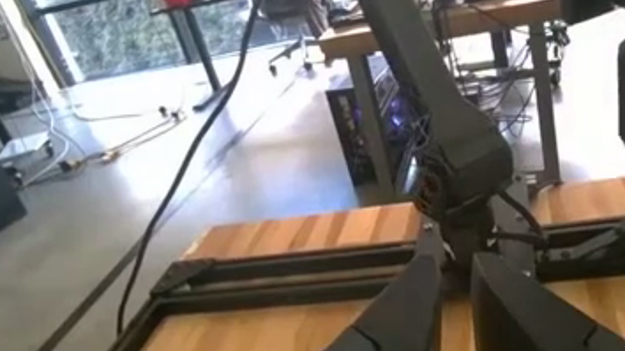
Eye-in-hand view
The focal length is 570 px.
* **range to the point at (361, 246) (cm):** 66.7
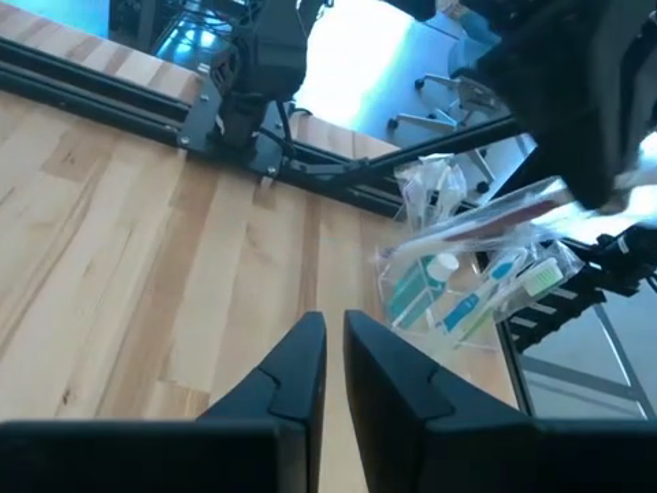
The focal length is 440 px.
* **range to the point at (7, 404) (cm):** 28.8
